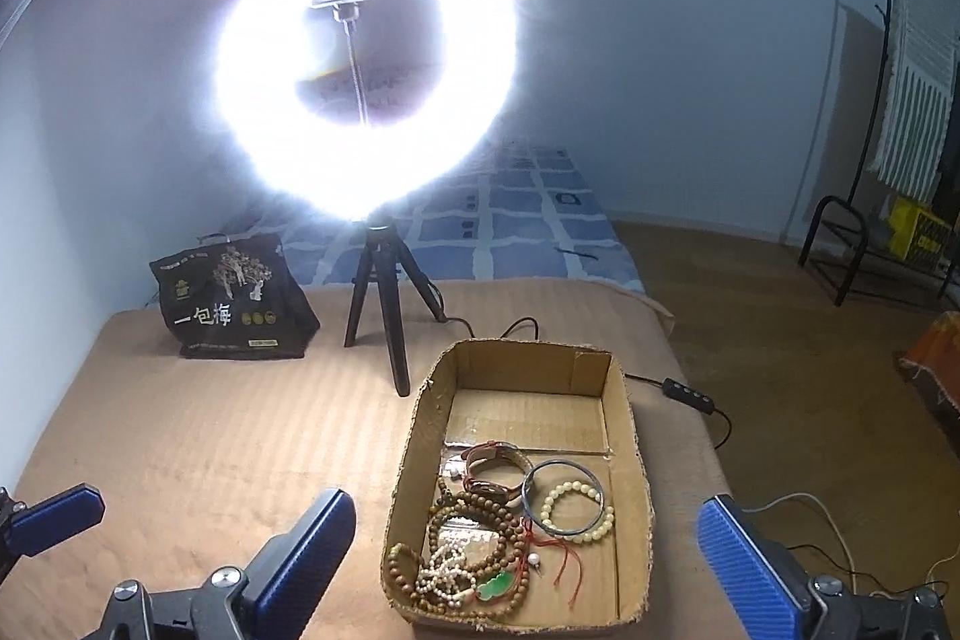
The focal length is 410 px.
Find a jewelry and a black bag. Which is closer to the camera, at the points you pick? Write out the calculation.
Jewelry: at (551, 527), depth ≈ 30.9 cm
Black bag: at (233, 300), depth ≈ 43.2 cm
Comparison: 30.9 < 43.2
Closer to the camera: jewelry
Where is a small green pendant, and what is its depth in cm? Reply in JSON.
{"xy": [498, 585], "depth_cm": 27.8}
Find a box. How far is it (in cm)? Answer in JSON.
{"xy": [554, 400], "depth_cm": 42.8}
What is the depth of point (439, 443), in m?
0.37
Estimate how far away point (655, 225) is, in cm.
170.0
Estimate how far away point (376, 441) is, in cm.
38.8
